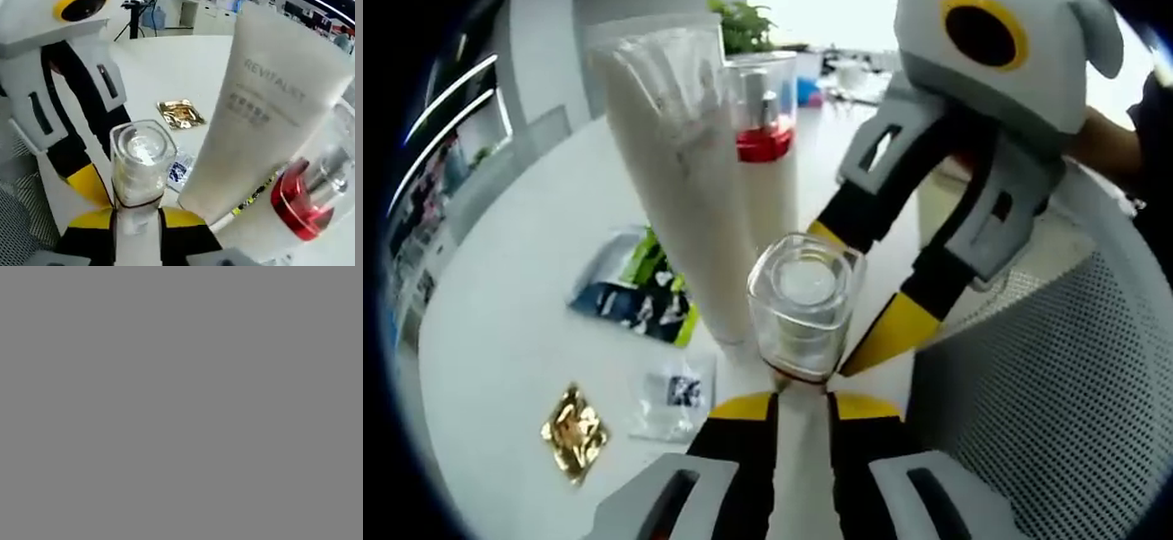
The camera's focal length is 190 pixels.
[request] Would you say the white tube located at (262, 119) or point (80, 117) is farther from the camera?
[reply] point (80, 117)
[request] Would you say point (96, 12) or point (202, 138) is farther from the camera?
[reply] point (202, 138)
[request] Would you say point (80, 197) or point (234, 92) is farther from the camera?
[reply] point (80, 197)
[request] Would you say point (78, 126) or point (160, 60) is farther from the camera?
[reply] point (160, 60)
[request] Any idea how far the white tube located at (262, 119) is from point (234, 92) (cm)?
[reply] 1.8 centimeters
